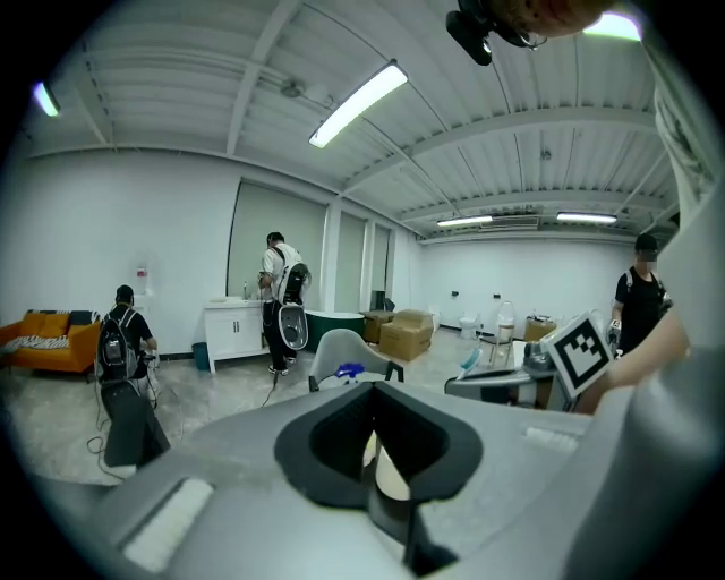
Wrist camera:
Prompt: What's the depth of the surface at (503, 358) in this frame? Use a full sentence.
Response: The surface at (503, 358) is at a depth of 2.268 metres.

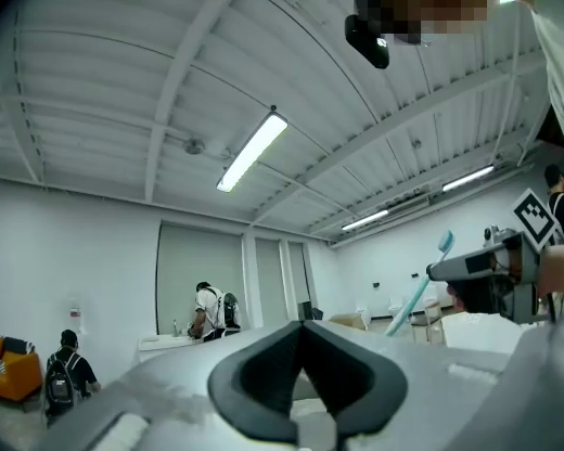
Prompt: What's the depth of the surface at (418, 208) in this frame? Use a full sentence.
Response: The surface at (418, 208) is at a depth of 3.093 metres.

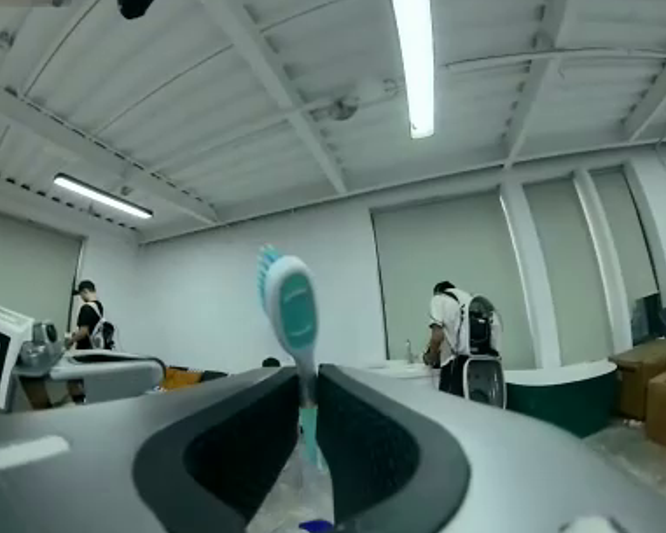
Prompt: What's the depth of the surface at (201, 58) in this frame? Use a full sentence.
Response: The surface at (201, 58) is at a depth of 1.264 metres.

